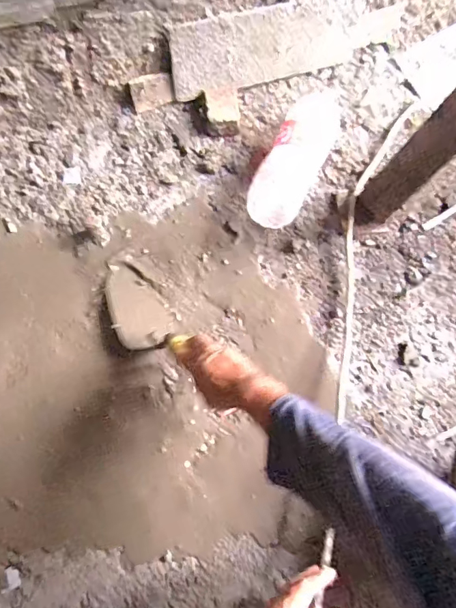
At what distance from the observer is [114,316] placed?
0.721 meters

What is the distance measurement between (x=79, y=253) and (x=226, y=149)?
342mm

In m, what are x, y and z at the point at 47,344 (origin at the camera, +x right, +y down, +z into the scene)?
(-0.283, 0.064, 0.722)

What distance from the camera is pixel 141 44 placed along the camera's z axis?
0.799 metres

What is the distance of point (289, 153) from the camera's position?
2.698ft

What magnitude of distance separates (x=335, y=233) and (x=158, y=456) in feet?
1.544

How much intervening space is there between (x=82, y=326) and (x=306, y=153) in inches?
19.78

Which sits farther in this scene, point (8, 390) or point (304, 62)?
point (304, 62)

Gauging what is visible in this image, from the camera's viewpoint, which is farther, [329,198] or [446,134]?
[329,198]

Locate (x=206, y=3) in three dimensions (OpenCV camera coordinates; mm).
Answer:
(-36, -507, 782)

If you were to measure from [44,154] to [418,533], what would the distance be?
32.26 inches

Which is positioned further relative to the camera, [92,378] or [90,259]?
[90,259]

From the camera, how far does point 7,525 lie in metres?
0.612

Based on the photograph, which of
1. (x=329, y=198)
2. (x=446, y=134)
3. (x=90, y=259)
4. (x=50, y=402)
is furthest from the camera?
(x=329, y=198)

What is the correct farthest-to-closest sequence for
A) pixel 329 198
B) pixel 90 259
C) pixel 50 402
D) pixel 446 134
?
pixel 329 198, pixel 90 259, pixel 50 402, pixel 446 134

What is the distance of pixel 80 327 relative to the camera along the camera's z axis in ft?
2.403

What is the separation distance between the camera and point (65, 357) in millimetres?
713

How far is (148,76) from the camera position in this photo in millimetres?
842

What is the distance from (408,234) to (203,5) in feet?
1.733

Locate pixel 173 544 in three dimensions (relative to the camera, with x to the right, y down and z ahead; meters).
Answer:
(-0.073, 0.317, 0.613)

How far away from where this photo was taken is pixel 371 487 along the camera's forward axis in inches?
14.31

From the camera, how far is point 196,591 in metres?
0.591

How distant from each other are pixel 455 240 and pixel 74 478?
73.5 centimetres
